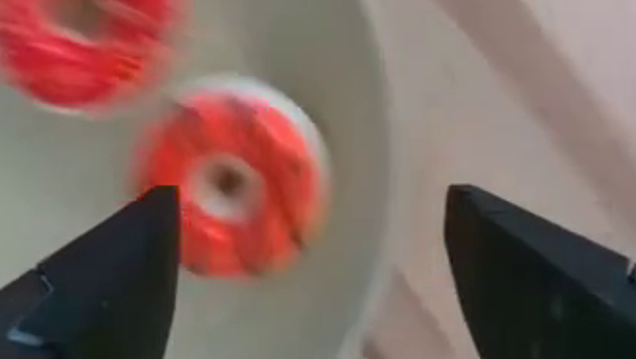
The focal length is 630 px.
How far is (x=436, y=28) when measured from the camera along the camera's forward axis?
167 mm

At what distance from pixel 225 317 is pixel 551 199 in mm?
92

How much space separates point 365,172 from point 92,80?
67 mm

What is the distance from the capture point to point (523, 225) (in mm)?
92

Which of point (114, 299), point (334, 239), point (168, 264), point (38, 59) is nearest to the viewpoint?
point (114, 299)

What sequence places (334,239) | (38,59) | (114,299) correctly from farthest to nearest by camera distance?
(334,239) > (38,59) > (114,299)

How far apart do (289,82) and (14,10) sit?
6.6 centimetres

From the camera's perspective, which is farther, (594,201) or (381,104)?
(594,201)

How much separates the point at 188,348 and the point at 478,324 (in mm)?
92

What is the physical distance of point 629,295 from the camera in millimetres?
72

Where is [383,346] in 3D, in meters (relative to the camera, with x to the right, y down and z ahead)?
(0.017, 0.044, 0.179)

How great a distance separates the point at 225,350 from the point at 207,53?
0.076 m

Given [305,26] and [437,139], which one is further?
[437,139]

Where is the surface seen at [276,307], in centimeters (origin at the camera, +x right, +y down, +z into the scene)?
(-1.1, 3.2, 16.4)

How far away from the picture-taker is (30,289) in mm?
67

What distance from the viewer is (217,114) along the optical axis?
0.143m

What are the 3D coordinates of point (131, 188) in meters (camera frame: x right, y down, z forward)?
(-0.048, 0.002, 0.161)

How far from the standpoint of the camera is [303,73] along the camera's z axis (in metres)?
0.153

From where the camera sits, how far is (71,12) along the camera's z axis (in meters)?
0.140

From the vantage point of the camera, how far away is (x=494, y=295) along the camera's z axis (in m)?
0.093

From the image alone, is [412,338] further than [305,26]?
Yes

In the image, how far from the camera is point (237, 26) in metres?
0.154

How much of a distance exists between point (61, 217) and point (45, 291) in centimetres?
10.2
